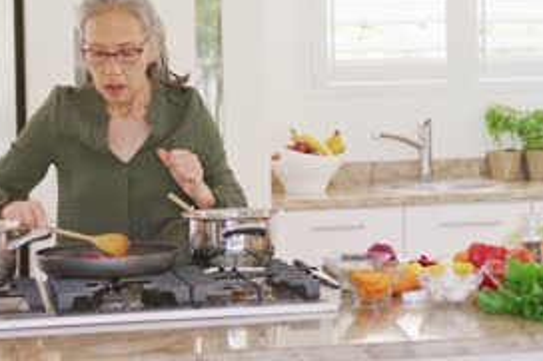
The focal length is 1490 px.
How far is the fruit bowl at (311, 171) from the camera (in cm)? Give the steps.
Opposite edges: (271, 162), (337, 171)
Real size ≈ 23.3 cm
Apparent size = sqrt((337 - 271)^2 + (171 - 162)^2) = 67 px
Distance from the camera = focal length * real size / apparent size = 1490 * 23.3 / 67 = 518.2 cm
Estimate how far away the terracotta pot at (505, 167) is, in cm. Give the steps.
Opposite edges: (485, 165), (521, 165)
Real size ≈ 13.6 cm
Apparent size = 521 - 485 = 36 px
Distance from the camera = focal length * real size / apparent size = 1490 * 13.6 / 36 = 562.9 cm
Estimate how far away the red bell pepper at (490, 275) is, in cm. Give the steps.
Opposite edges: (485, 262), (499, 289)
Real size ≈ 6.0 cm
Apparent size = sqrt((499 - 485)^2 + (289 - 262)^2) = 30 px
Distance from the camera = focal length * real size / apparent size = 1490 * 6.0 / 30 = 298.0 cm
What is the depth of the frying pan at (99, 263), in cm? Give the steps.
Opposite edges: (36, 261), (177, 261)
Real size ≈ 26.6 cm
Apparent size = 177 - 36 = 141 px
Distance from the camera = focal length * real size / apparent size = 1490 * 26.6 / 141 = 281.1 cm
